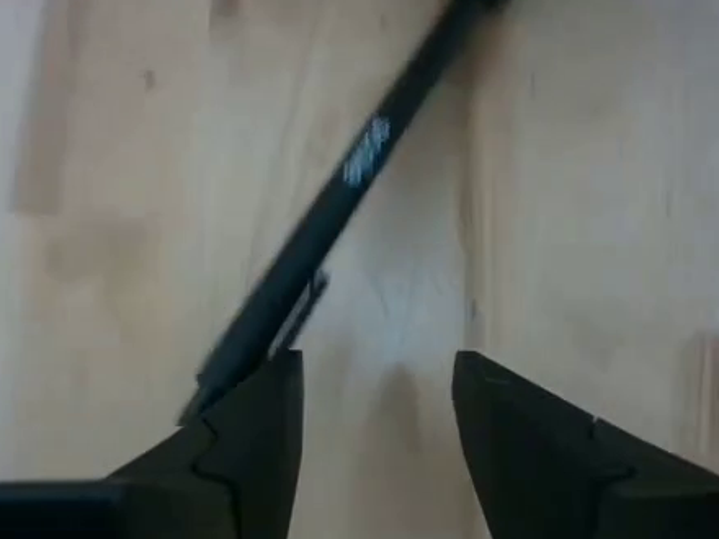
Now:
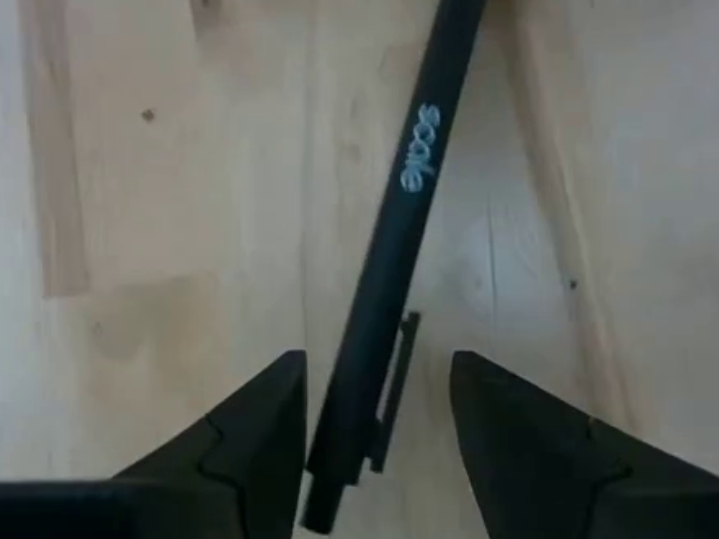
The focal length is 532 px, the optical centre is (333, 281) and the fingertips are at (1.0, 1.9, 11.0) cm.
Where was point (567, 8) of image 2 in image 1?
[513, 98]
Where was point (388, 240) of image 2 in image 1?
[320, 220]
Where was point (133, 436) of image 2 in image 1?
[63, 371]
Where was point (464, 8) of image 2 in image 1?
[435, 54]
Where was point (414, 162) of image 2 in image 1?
[359, 158]
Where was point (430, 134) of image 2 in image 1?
[378, 141]
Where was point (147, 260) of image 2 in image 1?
[115, 201]
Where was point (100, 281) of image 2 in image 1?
[67, 208]
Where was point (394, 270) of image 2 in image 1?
[319, 242]
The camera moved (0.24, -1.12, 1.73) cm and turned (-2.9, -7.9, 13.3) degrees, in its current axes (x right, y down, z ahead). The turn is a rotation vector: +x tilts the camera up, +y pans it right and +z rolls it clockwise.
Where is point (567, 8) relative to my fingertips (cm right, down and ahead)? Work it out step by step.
In image 1: (513, 98)
Lens distortion: small, but the shift is too small to rely on once the turn is undone
Depth by eye ≈ 12.1 cm
Right of the camera = (x - centre x) × depth / focal length = (567 - 333) × 12.1 / 532 = 5.3 cm
Down from the camera = (y - centre y) × depth / focal length = (8 - 281) × 12.1 / 532 = -6.2 cm
From the fingertips = (right, down, depth) - fingertips = (5.3, -6.2, 12.1) - (1.0, 1.9, 11.0) = (4.3, -8.1, 1.1) cm
Would the fingertips close on that exact spot? no
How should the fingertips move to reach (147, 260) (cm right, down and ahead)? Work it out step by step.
In image 1: (115, 201)
Lens distortion: small
With the camera's turn undone = (115, 201) rotated by (2.9, 7.9, -13.3) degrees = (180, 220)
Parallax in y = 220 - 260 = -40 px
Pixels from centre = 220 - 281 = -61 px
Depth = (focal length × move down - pixels from centre × move ahead) / parallax = (532 × (-1.12) - (-61) × 1.73) / (-40) = (-595.84 - (-105.53)) / (-40) = -490.31 / (-40) = 12.3 cm
Right of the camera = (x - centre x) × depth / focal length = (147 - 333) × 12.3 / 532 = -4.3 cm
Down from the camera = (y - centre y) × depth / focal length = (260 - 281) × 12.3 / 532 = -0.5 cm
From the fingertips = (right, down, depth) - fingertips = (-4.3, -0.5, 12.3) - (1.0, 1.9, 11.0) = (-5.3, -2.4, 1.3) cm
Would the fingertips close on that exact spot? no
